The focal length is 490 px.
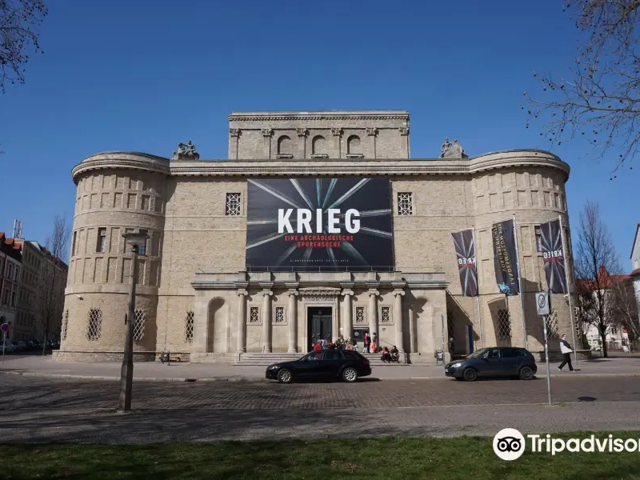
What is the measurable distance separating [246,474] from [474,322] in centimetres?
3503

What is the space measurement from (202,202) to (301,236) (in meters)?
8.89

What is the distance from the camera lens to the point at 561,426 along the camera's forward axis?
9.26 metres

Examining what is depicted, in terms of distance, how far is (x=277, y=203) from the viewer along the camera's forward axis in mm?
39670

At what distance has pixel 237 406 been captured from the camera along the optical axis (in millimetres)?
13055

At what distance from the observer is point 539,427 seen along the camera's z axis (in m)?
9.10

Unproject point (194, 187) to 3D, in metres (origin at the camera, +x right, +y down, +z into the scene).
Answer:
(-10.55, -4.42, 40.78)

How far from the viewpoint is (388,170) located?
4071 cm

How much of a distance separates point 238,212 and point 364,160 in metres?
11.4

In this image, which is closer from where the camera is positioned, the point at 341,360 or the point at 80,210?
the point at 341,360

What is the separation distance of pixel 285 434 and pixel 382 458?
2618mm

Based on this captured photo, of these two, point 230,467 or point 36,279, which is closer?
point 230,467

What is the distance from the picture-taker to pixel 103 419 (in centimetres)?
1041

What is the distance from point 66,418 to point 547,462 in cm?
952

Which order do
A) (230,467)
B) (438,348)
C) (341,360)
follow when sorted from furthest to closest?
1. (438,348)
2. (341,360)
3. (230,467)

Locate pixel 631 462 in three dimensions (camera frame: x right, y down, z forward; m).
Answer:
(3.97, 2.84, 6.25)

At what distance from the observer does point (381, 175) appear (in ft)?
134

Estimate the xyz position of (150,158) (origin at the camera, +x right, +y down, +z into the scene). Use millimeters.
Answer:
(-13894, -6738, 39702)

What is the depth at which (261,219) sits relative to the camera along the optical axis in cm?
3943

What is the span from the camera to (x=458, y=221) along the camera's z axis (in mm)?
40112

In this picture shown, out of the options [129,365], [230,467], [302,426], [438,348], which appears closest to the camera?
[230,467]

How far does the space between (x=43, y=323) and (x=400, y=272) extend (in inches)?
1580

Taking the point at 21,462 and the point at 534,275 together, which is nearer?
the point at 21,462
